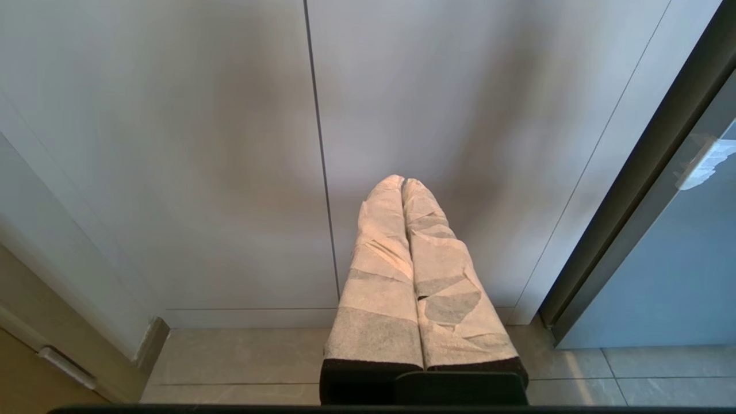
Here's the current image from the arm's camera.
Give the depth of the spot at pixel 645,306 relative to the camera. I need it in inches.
32.9 inches
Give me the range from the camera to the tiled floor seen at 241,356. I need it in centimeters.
93.3 centimeters
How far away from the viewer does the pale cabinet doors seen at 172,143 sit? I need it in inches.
22.5 inches
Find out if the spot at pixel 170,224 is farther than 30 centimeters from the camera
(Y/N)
Y
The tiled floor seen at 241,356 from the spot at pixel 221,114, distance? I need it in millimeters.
639 millimeters
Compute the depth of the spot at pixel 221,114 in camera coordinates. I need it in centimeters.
54.5 centimeters
